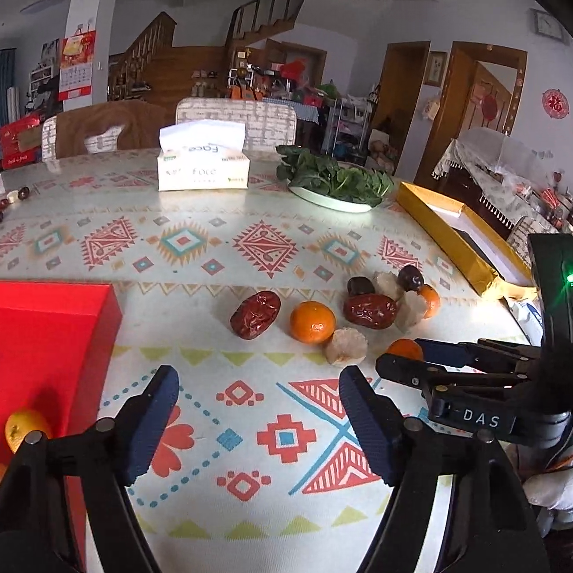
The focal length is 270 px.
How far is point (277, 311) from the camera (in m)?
0.207
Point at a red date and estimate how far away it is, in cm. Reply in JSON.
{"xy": [254, 314], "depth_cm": 19.2}
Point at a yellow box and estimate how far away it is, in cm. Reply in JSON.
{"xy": [454, 238], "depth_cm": 34.1}
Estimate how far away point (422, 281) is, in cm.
22.6
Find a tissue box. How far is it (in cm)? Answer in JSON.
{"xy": [203, 165], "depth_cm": 35.8}
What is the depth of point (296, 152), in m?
0.435
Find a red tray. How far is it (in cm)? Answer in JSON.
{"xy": [40, 309], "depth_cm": 18.1}
